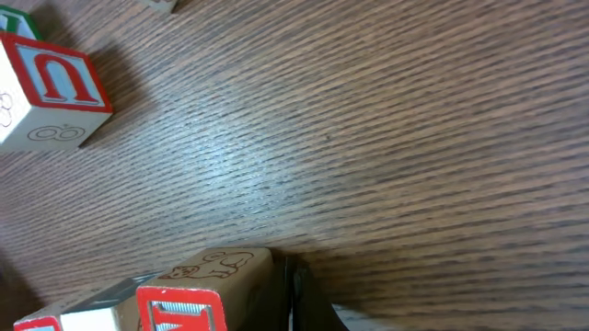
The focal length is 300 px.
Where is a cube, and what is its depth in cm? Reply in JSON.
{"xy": [56, 107], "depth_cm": 10.1}
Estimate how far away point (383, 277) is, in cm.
8.8
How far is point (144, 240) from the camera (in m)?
0.12
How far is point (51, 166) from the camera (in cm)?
14.1
